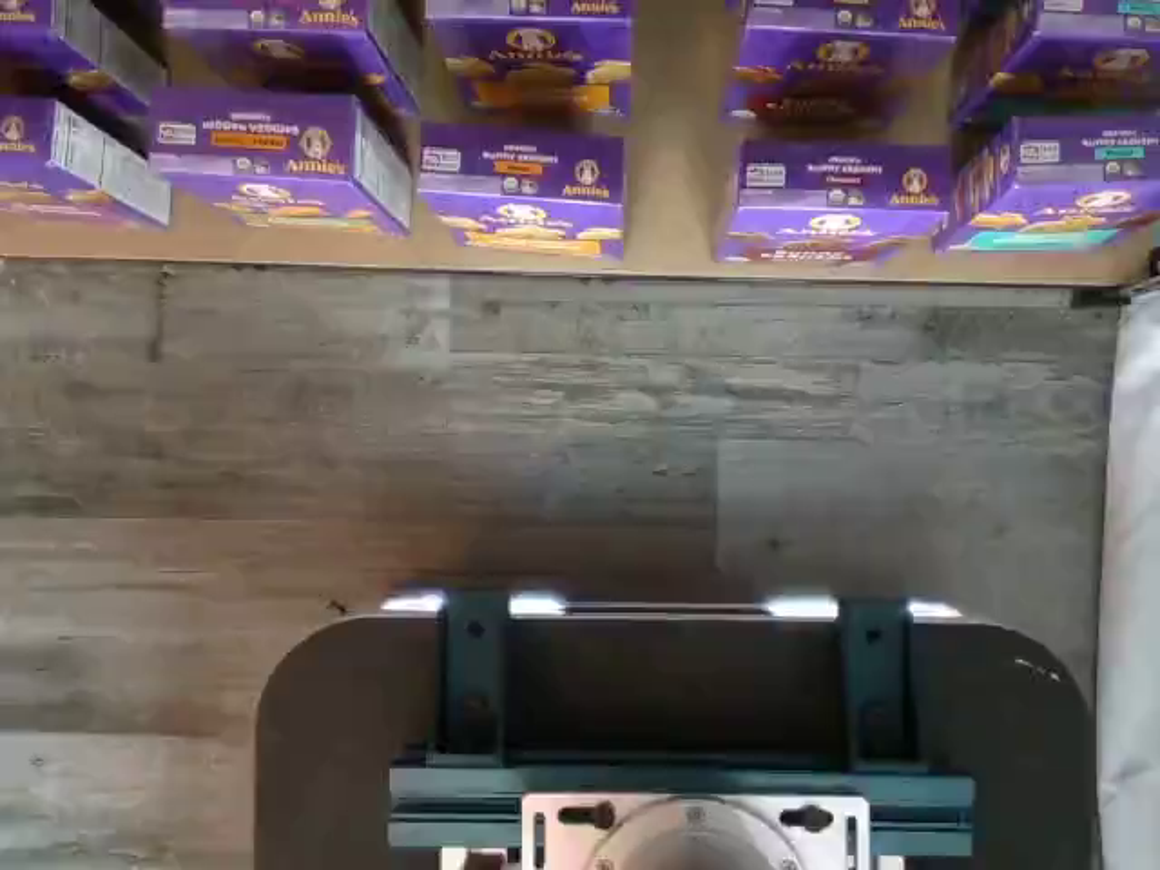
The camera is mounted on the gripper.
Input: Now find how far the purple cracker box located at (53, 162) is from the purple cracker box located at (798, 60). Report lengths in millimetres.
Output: 523
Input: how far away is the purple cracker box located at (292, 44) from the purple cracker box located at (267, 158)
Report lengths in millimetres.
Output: 92
